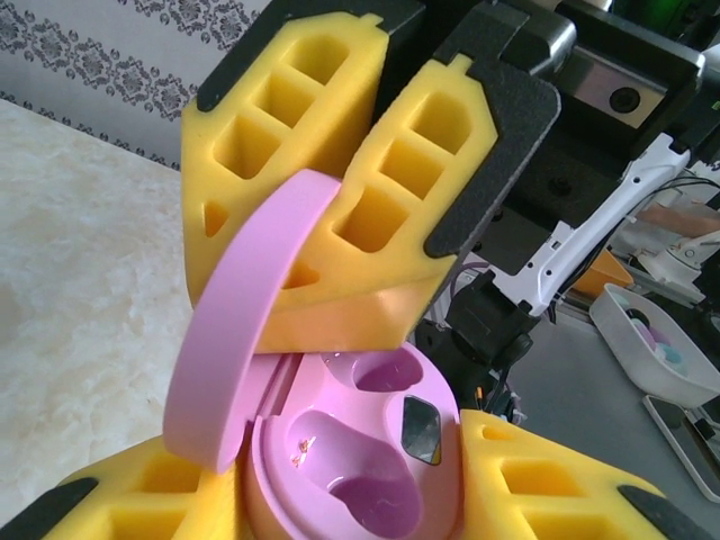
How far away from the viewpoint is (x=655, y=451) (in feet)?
2.009

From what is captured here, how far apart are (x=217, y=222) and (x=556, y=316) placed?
0.841 metres

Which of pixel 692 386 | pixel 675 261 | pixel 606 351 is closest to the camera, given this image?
pixel 692 386

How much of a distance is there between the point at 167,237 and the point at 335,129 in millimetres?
498

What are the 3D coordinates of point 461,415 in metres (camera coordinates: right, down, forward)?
(0.021, 0.028, 0.086)

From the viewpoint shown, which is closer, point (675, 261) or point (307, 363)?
point (307, 363)

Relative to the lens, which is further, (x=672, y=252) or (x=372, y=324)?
(x=672, y=252)

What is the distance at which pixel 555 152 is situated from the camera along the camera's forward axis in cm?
11.0

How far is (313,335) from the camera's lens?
79 mm

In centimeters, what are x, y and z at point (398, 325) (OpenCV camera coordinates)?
(0.9, 1.0, 8.2)

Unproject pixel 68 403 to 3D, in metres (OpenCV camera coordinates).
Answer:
(-0.218, 0.099, 0.335)

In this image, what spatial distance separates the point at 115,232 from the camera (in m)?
0.502

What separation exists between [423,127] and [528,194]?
0.165 ft

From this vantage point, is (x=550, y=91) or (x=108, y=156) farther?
(x=108, y=156)

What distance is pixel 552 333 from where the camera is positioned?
29.78 inches

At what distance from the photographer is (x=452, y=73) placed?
0.268 ft

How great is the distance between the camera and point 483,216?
0.241ft

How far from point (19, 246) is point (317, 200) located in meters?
0.484

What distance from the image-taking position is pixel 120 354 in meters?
0.386

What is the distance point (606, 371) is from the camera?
732 mm

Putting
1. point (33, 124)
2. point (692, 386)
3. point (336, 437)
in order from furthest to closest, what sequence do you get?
point (692, 386) > point (33, 124) > point (336, 437)

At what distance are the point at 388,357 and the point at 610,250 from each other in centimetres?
145.3
